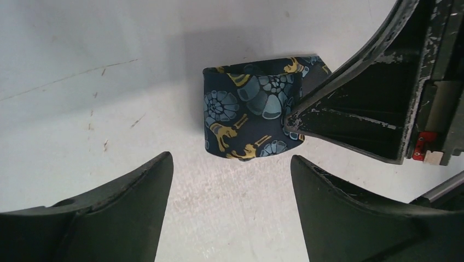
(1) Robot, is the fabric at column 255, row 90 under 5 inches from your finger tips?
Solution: yes
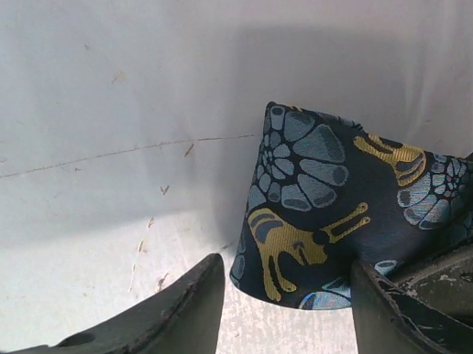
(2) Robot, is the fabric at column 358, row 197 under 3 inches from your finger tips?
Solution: yes
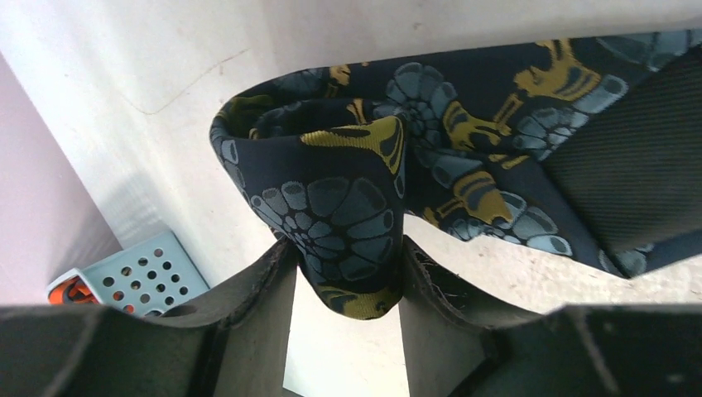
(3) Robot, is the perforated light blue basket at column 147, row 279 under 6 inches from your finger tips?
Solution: no
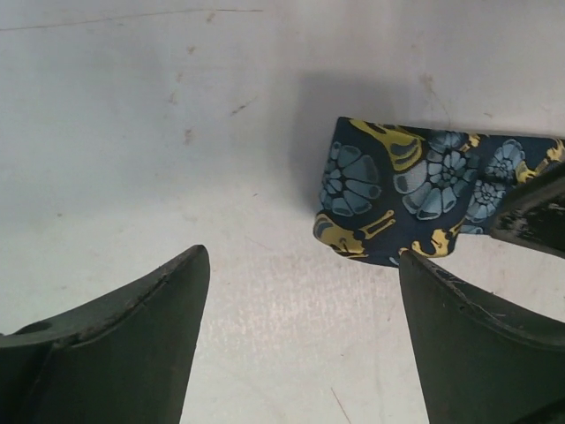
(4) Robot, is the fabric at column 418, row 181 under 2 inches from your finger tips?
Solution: no
